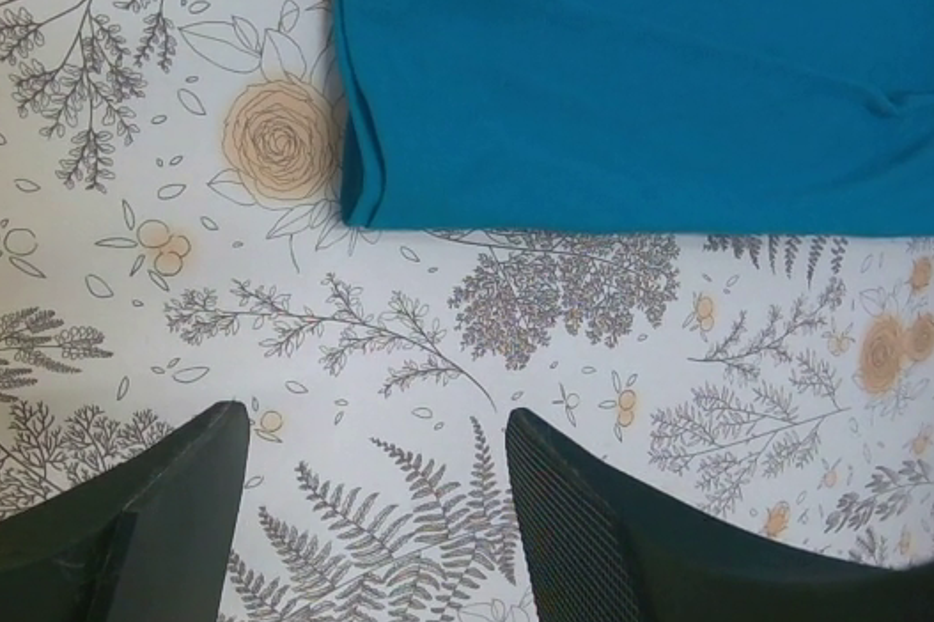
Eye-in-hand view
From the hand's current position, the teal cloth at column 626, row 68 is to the right.
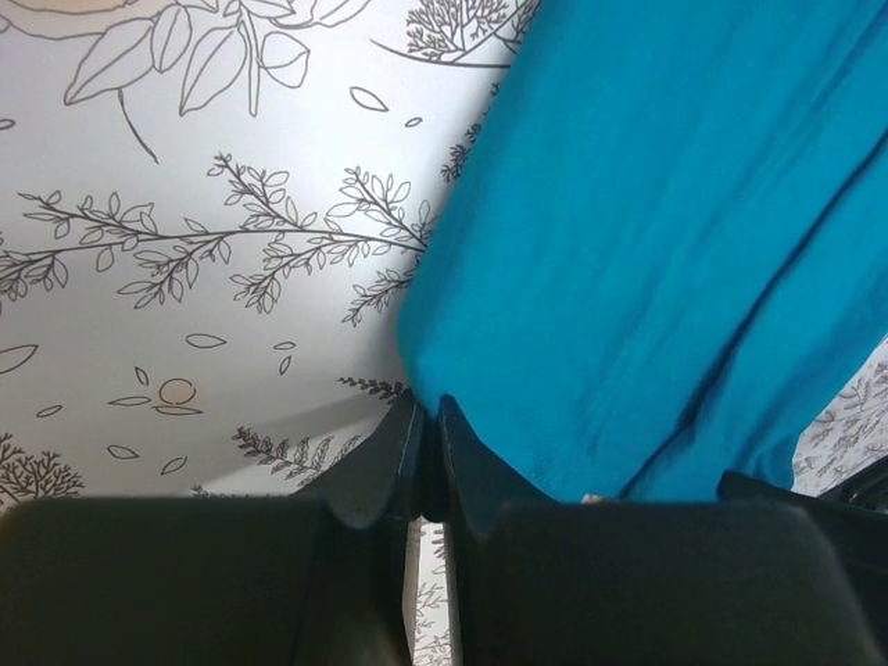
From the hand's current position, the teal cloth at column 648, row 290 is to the right.
